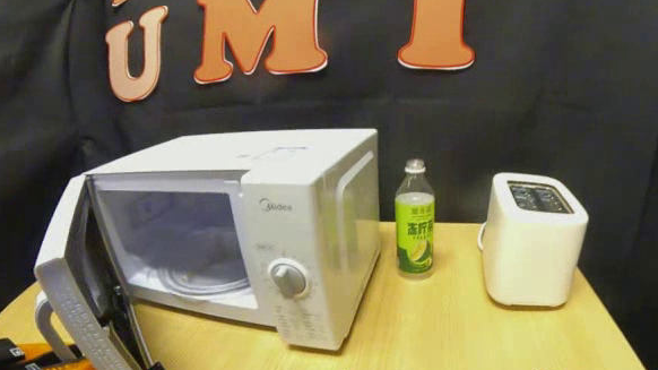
How do the spot at (302, 272) and the spot at (626, 46) compare, which is closer to the camera? Answer: The spot at (302, 272).
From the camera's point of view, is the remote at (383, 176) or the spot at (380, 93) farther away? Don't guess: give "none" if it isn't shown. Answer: none
Along the viewing direction, how far away is the spot at (213, 212)? Answer: 68.2cm.
